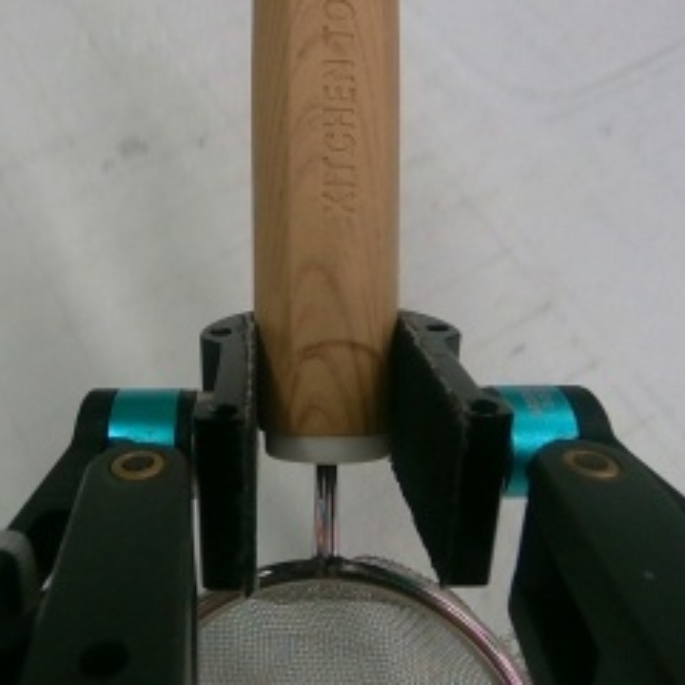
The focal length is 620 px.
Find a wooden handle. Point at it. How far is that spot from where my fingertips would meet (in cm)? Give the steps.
Where the fingertips would meet: at (308, 378), depth: about 11.2 cm
Wooden handle: at (323, 64), depth: about 9.7 cm
Forward = object depth - fingertip depth = 9.7 - 11.2 = -1.5 cm
Right of the fingertips: about 0.1 cm
Down from the fingertips: about -5.0 cm
Distance = sqrt(forward^2 + right^2 + down^2) = sqrt((-1.5)^2 + 0.1^2 + (-5.0)^2) = 5.2 cm
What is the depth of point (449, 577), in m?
0.079
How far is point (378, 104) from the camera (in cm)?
9.9
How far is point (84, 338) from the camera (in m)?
0.169
